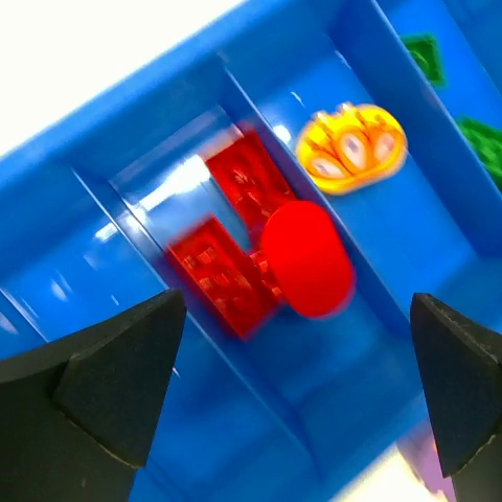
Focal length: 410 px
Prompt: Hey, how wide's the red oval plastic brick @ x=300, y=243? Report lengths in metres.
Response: 0.038 metres

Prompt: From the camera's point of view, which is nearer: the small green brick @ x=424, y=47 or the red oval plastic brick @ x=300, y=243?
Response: the red oval plastic brick

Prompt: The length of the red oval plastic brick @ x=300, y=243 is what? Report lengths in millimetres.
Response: 62 millimetres

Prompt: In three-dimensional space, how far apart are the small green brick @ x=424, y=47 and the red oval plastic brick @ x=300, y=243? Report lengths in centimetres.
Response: 14.6 centimetres

